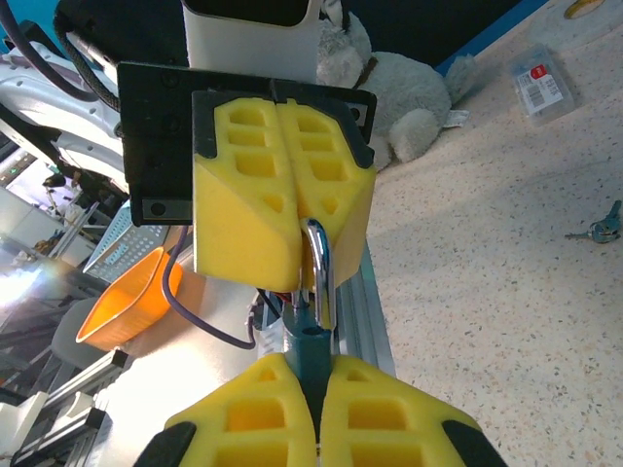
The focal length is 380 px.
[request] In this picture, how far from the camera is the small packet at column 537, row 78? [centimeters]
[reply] 39.6
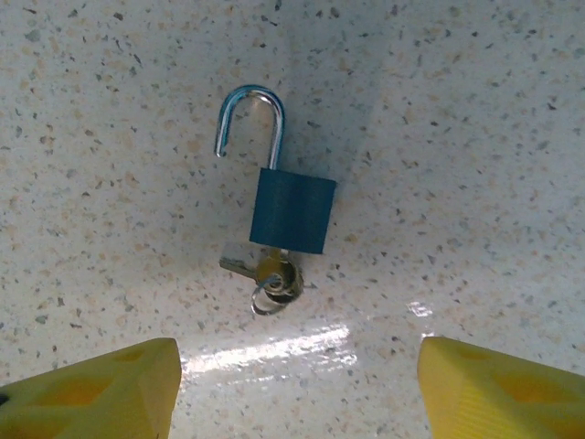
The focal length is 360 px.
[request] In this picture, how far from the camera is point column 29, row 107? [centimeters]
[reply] 11.5
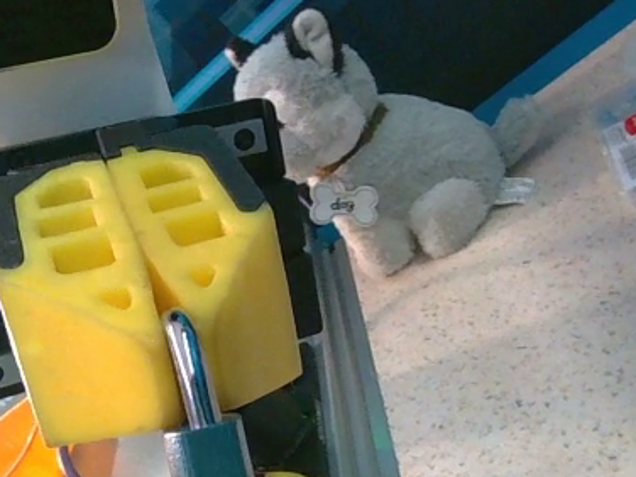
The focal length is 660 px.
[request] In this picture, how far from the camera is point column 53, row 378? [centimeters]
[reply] 10.2
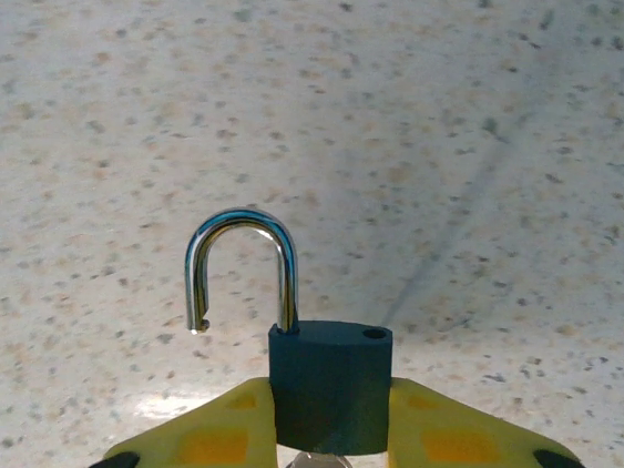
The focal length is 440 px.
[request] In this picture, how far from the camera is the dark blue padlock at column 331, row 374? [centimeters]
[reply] 8.4
